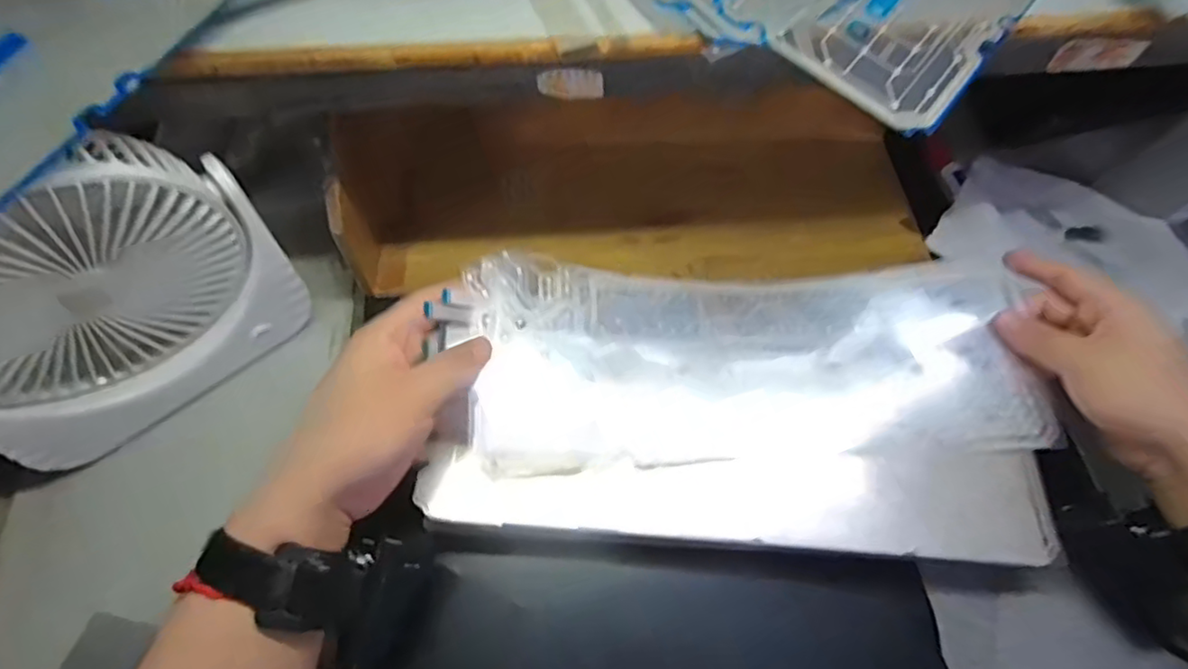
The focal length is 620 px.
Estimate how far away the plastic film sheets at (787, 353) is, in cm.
39.7
